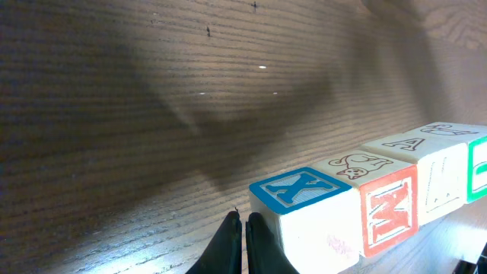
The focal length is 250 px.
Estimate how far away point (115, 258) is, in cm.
9.9
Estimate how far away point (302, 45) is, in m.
0.170
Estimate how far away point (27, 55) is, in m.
0.083
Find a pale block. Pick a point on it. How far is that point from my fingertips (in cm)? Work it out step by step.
Where the fingertips would meet: pixel (243, 225), depth ~ 9.5 cm
Pale block: pixel (307, 204), depth ~ 8.1 cm
Ahead = object depth - fingertip depth = 8.1 - 9.5 = -1.4 cm
Right of the fingertips ~ 2.1 cm
Down from the fingertips ~ -1.2 cm
Total distance = sqrt(ahead**2 + right**2 + down**2) = sqrt((-1.4)**2 + 2.1**2 + (-1.2)**2) = 2.8 cm
